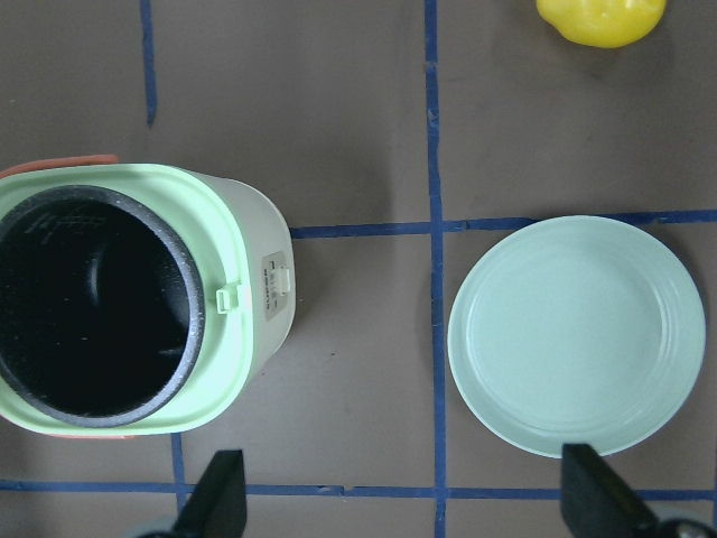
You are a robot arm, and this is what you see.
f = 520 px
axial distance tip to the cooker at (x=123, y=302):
255 millimetres
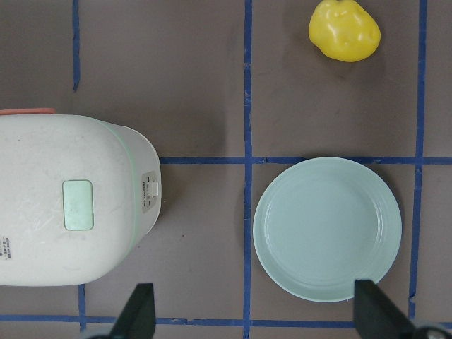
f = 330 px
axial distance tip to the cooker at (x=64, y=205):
133 millimetres
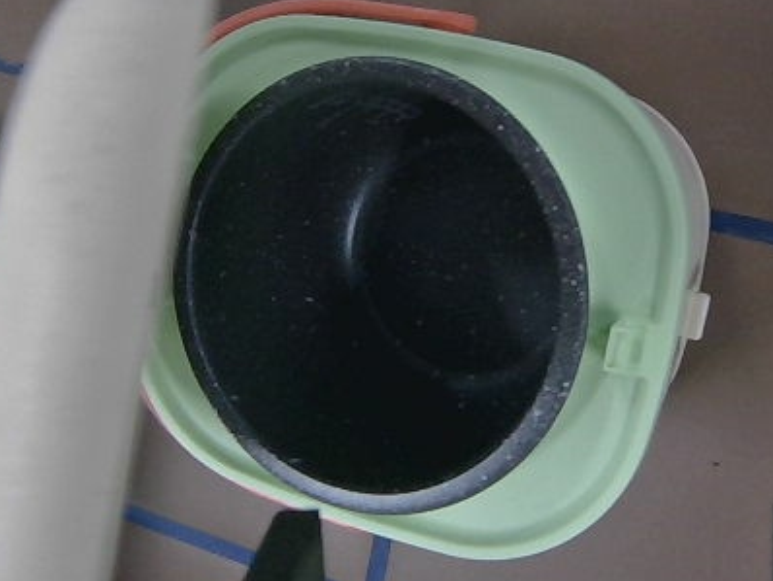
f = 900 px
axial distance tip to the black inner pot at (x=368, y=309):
232 millimetres
